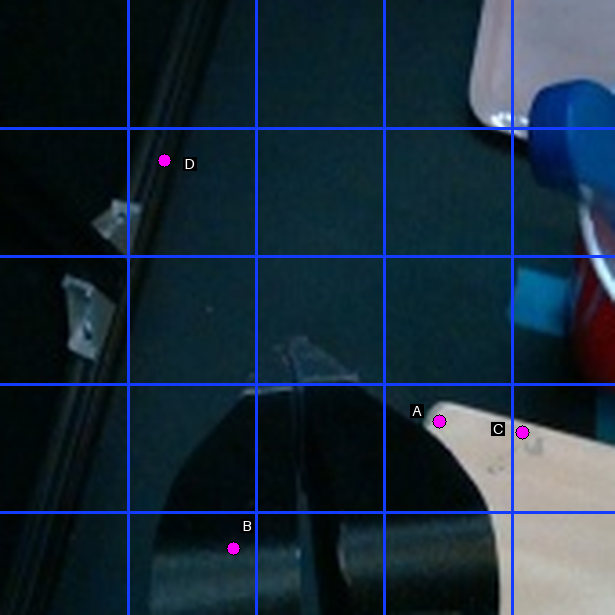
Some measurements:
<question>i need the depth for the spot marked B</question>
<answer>The spot marked B sits about 7.2 centimetres away.</answer>
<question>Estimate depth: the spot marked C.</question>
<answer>Maybe 19.4 centimetres.</answer>
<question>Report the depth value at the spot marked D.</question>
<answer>About 36.0 centimetres.</answer>
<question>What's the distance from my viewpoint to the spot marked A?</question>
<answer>That's 19.8 centimetres.</answer>
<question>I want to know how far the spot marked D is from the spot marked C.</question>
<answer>It's about 25.5 centimetres.</answer>
